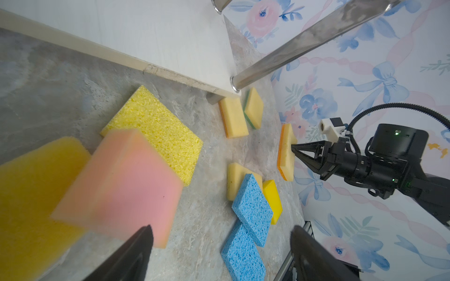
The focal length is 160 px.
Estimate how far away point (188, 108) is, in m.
0.28
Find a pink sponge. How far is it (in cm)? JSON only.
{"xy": [122, 195], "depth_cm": 11.8}
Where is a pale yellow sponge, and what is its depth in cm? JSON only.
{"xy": [144, 114], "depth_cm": 19.8}
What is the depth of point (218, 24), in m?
0.30
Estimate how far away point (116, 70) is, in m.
0.20
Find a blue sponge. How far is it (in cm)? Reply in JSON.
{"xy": [239, 253], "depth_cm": 27.7}
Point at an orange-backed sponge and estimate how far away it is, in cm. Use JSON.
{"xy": [38, 177], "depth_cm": 11.5}
